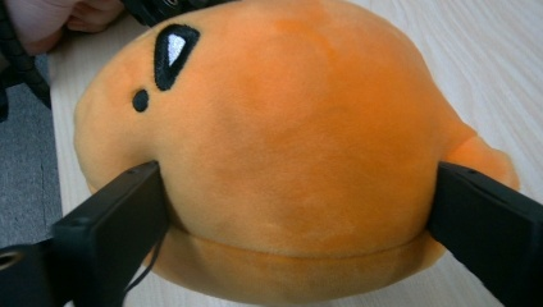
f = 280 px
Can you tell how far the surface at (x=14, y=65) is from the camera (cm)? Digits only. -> 18.0
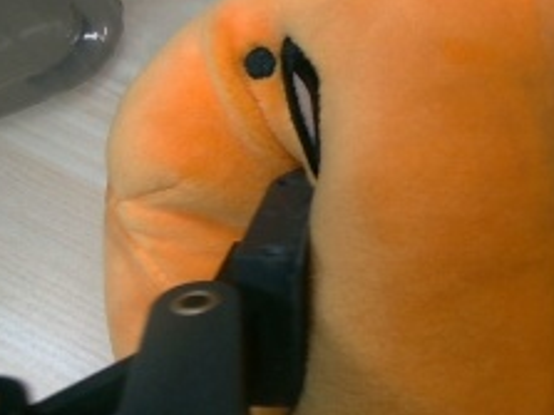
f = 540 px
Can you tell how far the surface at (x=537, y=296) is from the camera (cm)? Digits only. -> 7.3
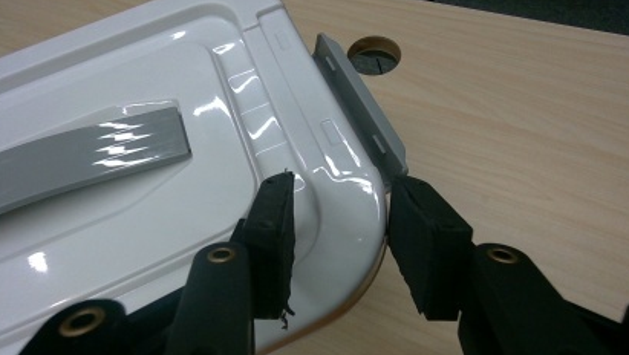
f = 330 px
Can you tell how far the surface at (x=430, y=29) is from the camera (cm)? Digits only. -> 31.7
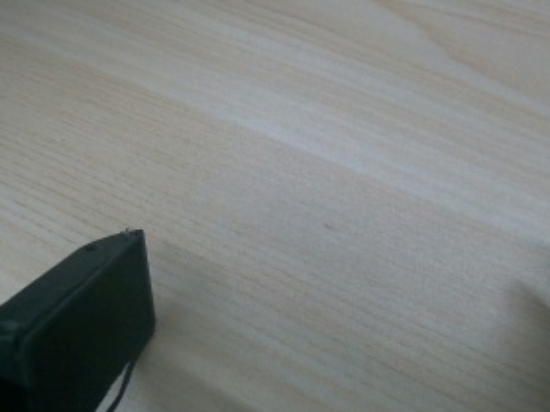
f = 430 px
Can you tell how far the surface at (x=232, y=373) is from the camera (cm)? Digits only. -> 9.5
